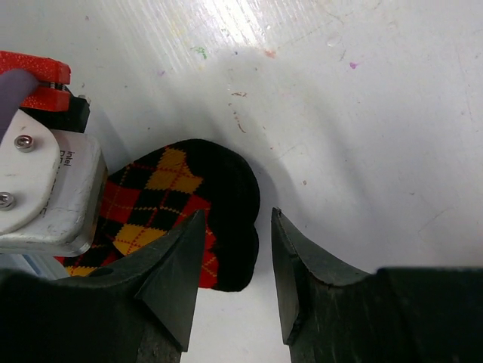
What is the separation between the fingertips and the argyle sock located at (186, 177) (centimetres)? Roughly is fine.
Around 5 cm to the argyle sock located at (186, 177).
